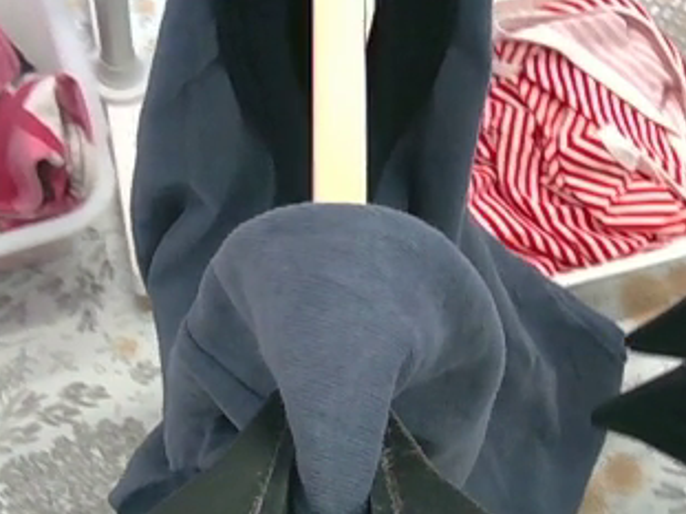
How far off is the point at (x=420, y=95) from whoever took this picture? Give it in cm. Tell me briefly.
Estimated at 17.7 centimeters.
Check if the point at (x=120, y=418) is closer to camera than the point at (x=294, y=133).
no
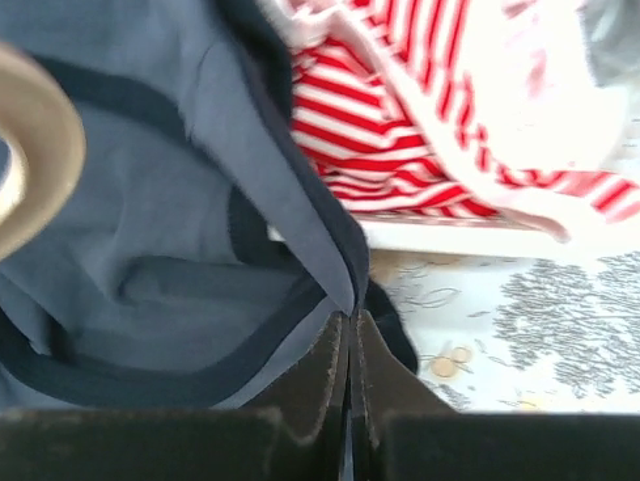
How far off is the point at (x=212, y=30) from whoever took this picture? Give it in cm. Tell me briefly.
Estimated at 17.7 centimeters.
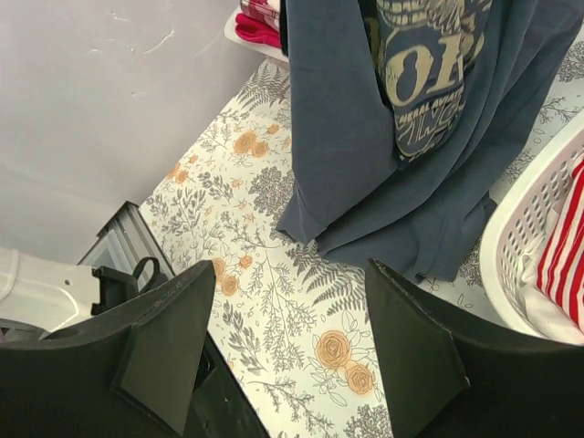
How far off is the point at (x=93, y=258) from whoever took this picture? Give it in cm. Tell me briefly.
Estimated at 69.3 centimeters.
